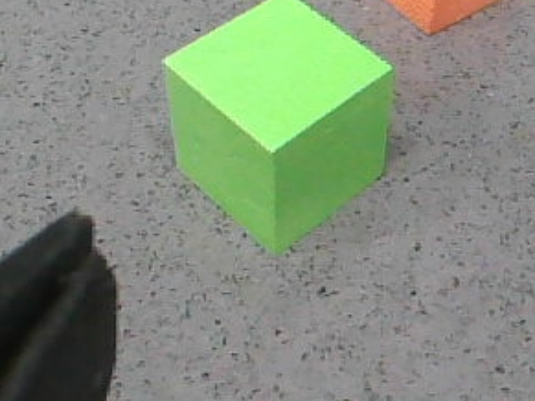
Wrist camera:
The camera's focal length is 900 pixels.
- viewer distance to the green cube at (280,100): 31 centimeters
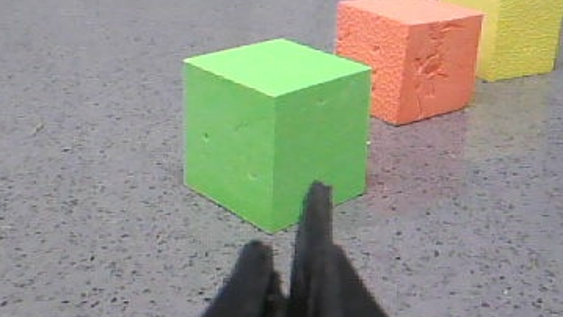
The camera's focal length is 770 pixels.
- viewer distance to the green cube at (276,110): 30 centimeters
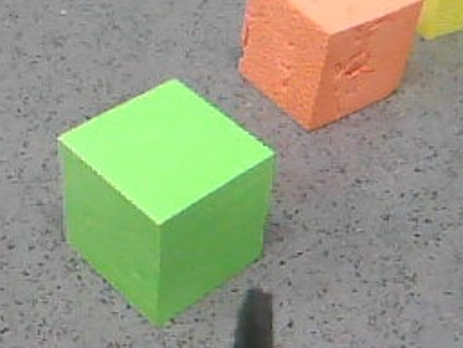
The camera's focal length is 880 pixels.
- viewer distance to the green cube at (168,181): 32 centimeters
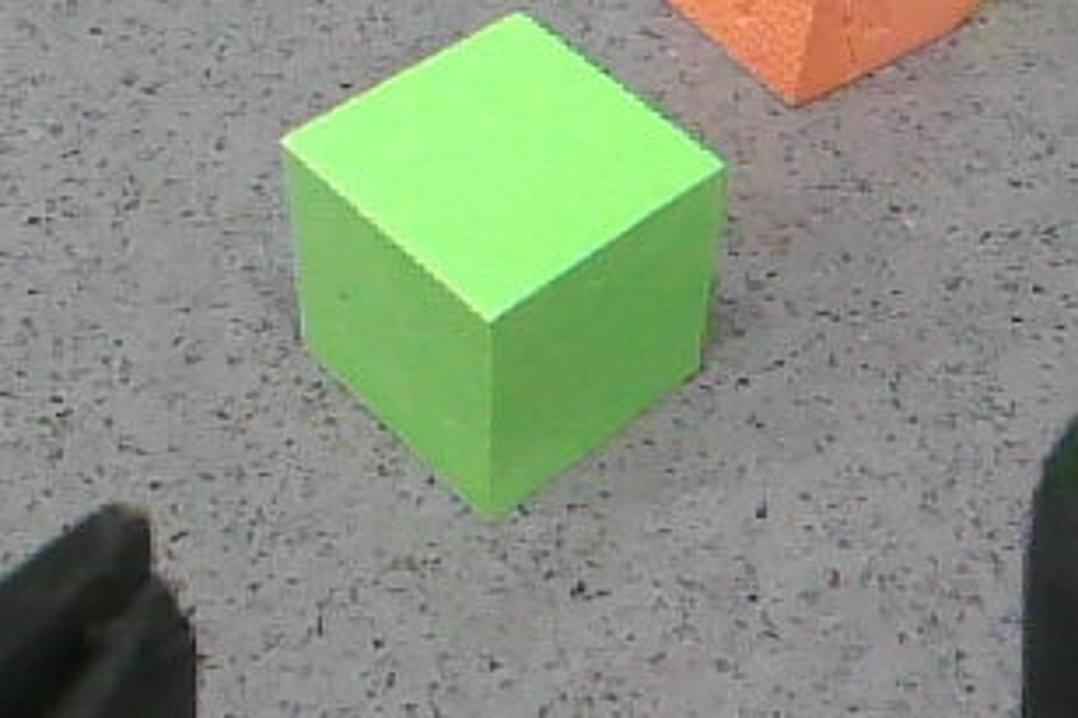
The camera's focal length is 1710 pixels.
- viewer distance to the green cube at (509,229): 31 centimeters
